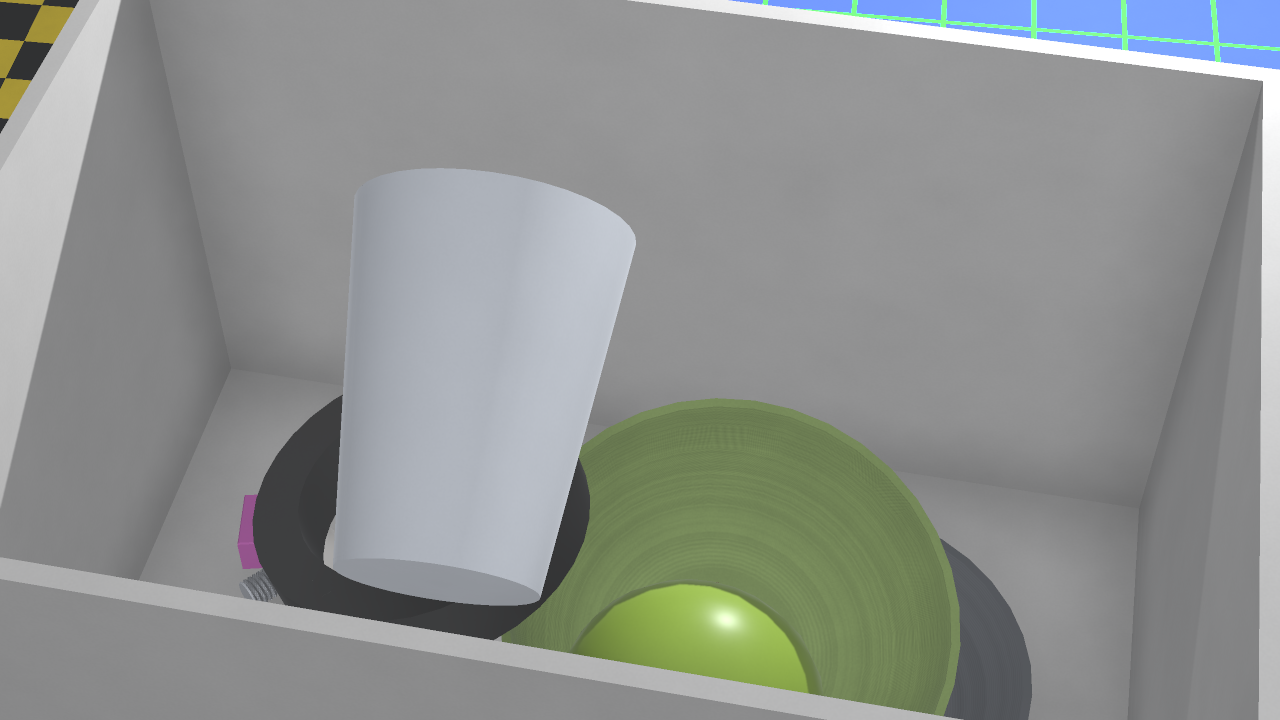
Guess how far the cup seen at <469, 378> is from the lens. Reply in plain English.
Looks like 0.591 m.
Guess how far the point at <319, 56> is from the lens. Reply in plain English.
Looks like 0.723 m.
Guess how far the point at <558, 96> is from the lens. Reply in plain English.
Looks like 0.715 m.
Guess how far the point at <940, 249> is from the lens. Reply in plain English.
Looks like 0.733 m.
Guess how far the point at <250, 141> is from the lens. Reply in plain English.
Looks like 0.761 m.
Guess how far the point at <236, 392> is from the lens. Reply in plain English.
Looks like 0.854 m.
